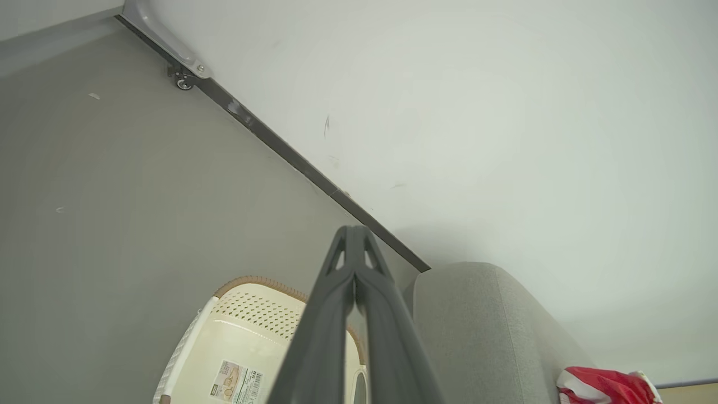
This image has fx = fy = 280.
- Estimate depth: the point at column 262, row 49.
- About 65.8 centimeters.
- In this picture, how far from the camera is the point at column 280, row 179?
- Depth: 79.9 centimeters.
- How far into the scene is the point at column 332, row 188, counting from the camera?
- 91.0 centimeters, roughly.
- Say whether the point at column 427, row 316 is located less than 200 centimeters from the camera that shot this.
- yes
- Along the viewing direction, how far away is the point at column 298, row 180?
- 84.9 centimeters.
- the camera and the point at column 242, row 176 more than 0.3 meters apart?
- yes
